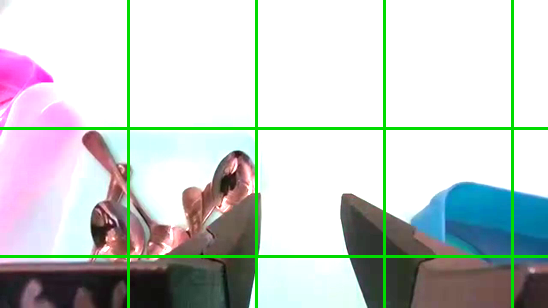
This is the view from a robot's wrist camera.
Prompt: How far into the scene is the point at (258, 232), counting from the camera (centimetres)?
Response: 9.4

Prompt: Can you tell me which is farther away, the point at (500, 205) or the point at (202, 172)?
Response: point at (202, 172)

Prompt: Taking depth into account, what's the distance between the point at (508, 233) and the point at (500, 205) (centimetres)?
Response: 5.6

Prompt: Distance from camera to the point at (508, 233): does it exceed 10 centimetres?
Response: Yes.

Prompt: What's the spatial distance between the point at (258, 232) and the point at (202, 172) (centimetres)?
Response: 17.0

